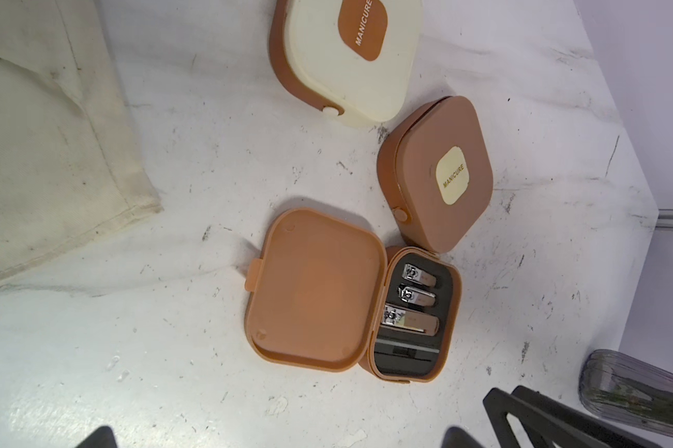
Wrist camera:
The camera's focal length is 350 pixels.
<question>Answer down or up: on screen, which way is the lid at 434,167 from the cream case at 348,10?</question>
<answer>down</answer>
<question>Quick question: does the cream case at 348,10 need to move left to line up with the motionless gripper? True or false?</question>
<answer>true</answer>
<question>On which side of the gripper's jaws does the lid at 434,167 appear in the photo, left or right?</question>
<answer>right</answer>
